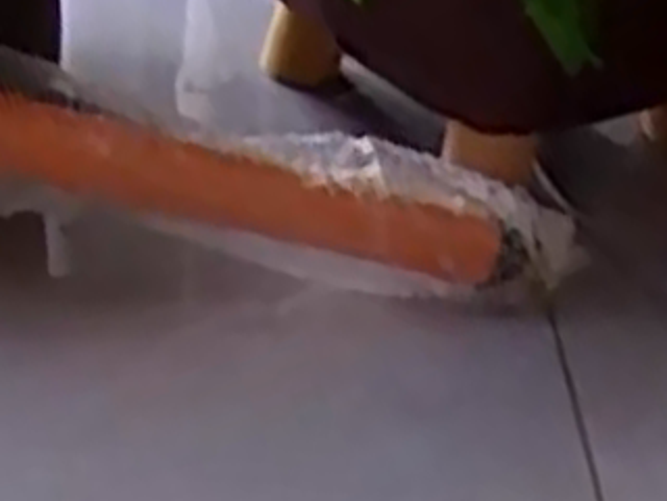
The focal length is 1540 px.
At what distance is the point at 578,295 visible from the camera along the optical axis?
2.473ft

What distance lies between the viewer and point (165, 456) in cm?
65.8

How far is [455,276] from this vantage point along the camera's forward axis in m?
0.742

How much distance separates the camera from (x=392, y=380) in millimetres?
718

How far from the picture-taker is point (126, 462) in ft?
2.137

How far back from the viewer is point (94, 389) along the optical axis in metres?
0.692

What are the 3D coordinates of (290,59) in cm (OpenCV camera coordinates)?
(-2.5, -10.9, 89.4)

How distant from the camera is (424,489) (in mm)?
636

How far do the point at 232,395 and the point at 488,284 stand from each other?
0.137 metres

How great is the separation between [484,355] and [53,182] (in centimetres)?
21.9

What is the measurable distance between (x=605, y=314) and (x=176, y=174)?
22.3cm

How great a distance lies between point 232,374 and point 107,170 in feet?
0.382

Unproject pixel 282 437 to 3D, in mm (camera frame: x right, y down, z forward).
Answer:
(-22, 82, 671)

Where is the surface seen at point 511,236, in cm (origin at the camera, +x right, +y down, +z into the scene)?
(8.4, -0.6, 74.0)

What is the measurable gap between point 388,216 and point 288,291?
0.080 metres

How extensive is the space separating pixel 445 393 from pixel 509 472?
0.256 feet

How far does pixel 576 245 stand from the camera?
0.751 metres

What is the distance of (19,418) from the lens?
2.169 feet
